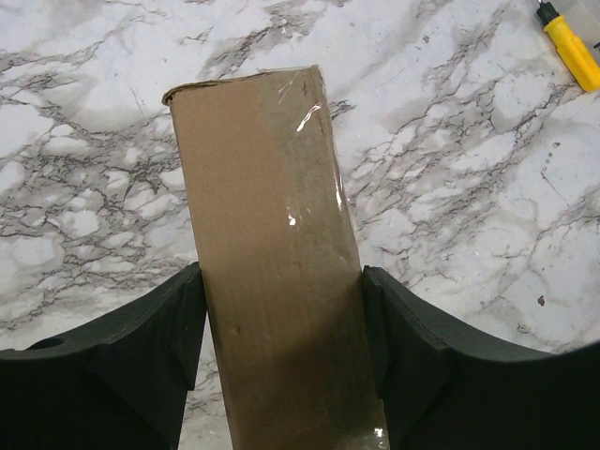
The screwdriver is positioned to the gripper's right.
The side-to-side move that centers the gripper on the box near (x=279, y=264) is 2 mm left.
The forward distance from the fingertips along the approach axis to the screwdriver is 287 mm.
